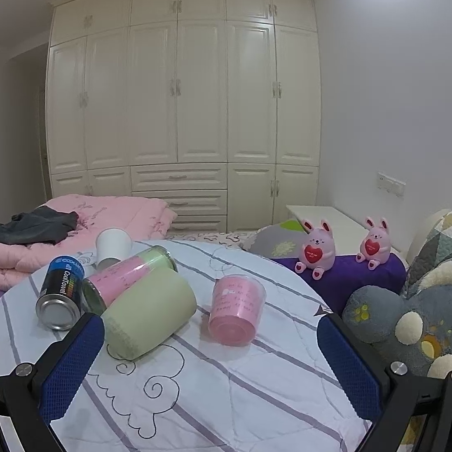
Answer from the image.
Q1. Toward the pale green cup at [148, 311], how far does the pink cup at [237, 309] need to go in each camera direction: left/right, up/down, forward/back? [centimeters]
A1. Left by 9.5 centimeters, then down by 0.1 centimeters, then back by 0.9 centimeters

Q2. Holding the camera still, in which sideways direction must the white paper cup at [112, 247] be moved to be centred in the image?
A2. Right

Q3. Going by the photo, to move the pale green cup at [148, 311] to where the purple cushion at [359, 274] is, would you go right or left?
A3. Right

